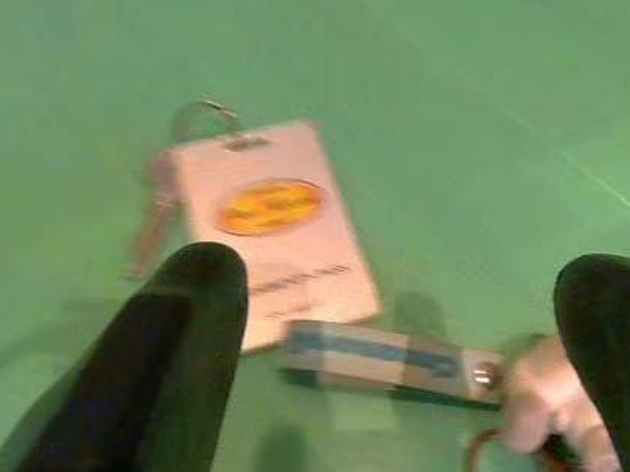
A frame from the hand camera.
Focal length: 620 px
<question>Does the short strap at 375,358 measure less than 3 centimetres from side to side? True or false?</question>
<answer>true</answer>
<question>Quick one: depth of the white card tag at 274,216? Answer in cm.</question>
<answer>It's roughly 20.4 centimetres from the lens.</answer>
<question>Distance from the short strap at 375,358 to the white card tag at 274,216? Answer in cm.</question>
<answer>It comes to 6.1 centimetres.</answer>
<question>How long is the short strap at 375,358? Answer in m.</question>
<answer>Somewhere around 0.061 metres.</answer>
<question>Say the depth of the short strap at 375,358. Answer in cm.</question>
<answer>17.1 centimetres or so.</answer>
